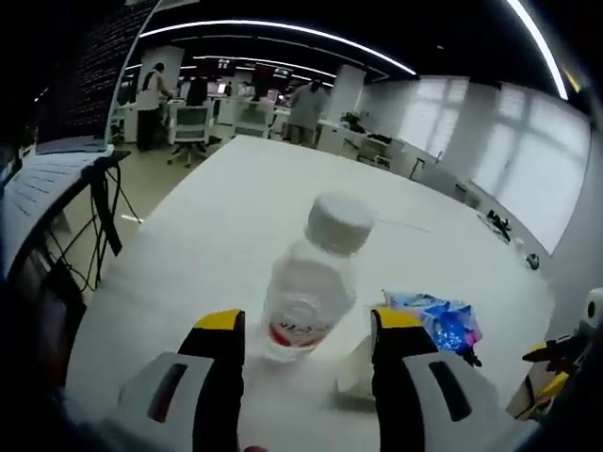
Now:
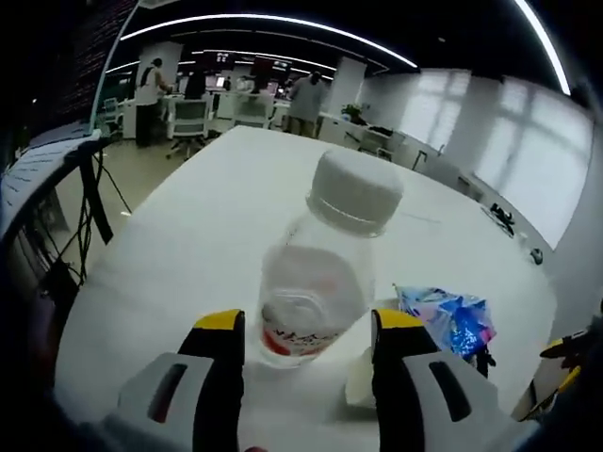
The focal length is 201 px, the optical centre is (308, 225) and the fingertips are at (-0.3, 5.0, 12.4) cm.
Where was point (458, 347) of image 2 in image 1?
[442, 348]
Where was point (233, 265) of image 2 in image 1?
[238, 269]
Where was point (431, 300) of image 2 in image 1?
[418, 305]
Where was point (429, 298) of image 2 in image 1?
[417, 303]
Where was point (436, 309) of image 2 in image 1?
[422, 313]
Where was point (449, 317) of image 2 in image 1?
[432, 321]
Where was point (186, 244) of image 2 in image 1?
[194, 251]
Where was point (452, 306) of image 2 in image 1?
[438, 310]
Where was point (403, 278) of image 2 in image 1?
[394, 283]
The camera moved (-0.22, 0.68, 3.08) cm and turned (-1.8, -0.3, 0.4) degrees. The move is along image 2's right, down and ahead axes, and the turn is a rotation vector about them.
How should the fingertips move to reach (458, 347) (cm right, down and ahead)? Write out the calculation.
In image 1: (442, 348)
Lens distortion: too large to triangulate
Depth ≈ 15.4 cm
Right of the camera ≈ 17.9 cm
Down from the camera ≈ 14.6 cm
Offset = (right, down, depth) - fingertips = (17.9, 14.6, 15.4) - (-0.3, 5.0, 12.4) = (18.2, 9.6, 3.0) cm
Between the fingers? no
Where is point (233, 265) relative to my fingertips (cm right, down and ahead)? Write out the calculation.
In image 1: (238, 269)
Lens distortion: small
Without the rotation = (238, 269) rotated by (1.8, 0.3, -0.4) degrees = (240, 263)
Shift in x = 240 - 233 = 7 px, too small to triangulate
Depth ≈ 24.0 cm
Right of the camera ≈ -9.5 cm
Down from the camera ≈ 5.1 cm
Offset = (right, down, depth) - fingertips = (-9.5, 5.1, 24.0) - (-0.3, 5.0, 12.4) = (-9.2, 0.1, 11.6) cm
Between the fingers? no
